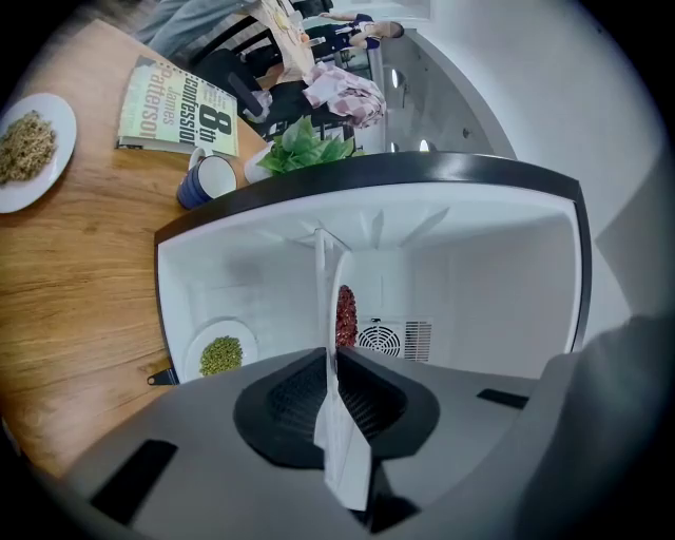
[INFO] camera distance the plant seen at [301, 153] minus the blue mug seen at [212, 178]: 4.7 in
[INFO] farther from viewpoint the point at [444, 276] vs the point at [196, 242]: the point at [444, 276]
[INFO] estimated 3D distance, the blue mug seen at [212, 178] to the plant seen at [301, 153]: 8.1 in
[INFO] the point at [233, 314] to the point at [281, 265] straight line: 5.2 in
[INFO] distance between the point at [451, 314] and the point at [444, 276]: 2.7 in
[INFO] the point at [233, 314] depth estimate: 10.2 in
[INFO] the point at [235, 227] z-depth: 4.1 in
